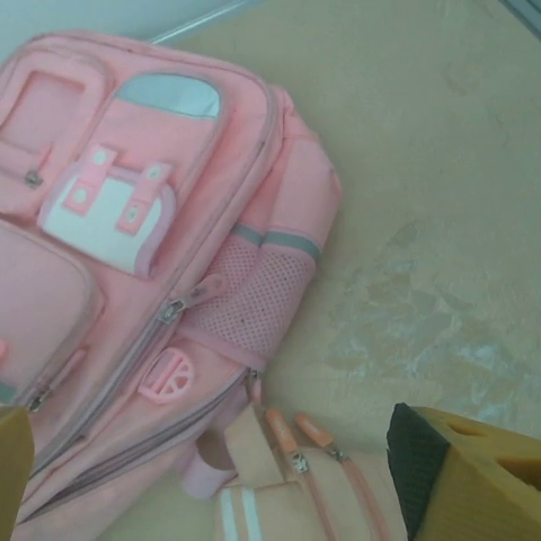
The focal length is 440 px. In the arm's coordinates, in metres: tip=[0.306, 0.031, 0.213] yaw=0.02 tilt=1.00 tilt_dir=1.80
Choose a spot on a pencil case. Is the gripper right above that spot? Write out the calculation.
Pencil case: at (302, 490)
Going straight down, the gripper lands at: (318, 484)
Offset right in the image: about -0.009 m
Offset up in the image: about -0.003 m
Image right, in the arm's axes = (cos(yaw), sin(yaw)) = (cos(0.02), sin(0.02)) = (1.000, 0.020)
Image up, in the arm's axes = (-sin(yaw), cos(yaw)) = (-0.020, 1.000)
Move = offset right * image right + offset up * image up = -0.009 * (1.000, 0.020) + (-0.003) * (-0.020, 1.000) = (-0.009, -0.003) m
Target = tip + move = (0.306, 0.031) + (-0.009, -0.003) = (0.297, 0.028) m
Length of the move = sqrt((-0.009)^2 + (-0.003)^2) = 0.009 m
Lined up (within 0.02 m)? 0.009 < 0.02, so yes
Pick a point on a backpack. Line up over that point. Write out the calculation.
Backpack: at (123, 249)
Going straight down, the gripper lands at: (318, 484)
Offset right in the image: about -0.109 m
Offset up in the image: about 0.145 m
Image right, in the arm's axes = (cos(yaw), sin(yaw)) = (cos(0.02), sin(0.02)) = (1.000, 0.020)
Image up, in the arm's axes = (-sin(yaw), cos(yaw)) = (-0.020, 1.000)
Move = offset right * image right + offset up * image up = -0.109 * (1.000, 0.020) + 0.145 * (-0.020, 1.000) = (-0.112, 0.143) m
Target = tip + move = (0.306, 0.031) + (-0.112, 0.143) = (0.194, 0.174) m
Length of the move = sqrt((-0.112)^2 + 0.143^2) = 0.182 m
Lined up before moving (within 0.02 m)? 0.182 >= 0.02, so no
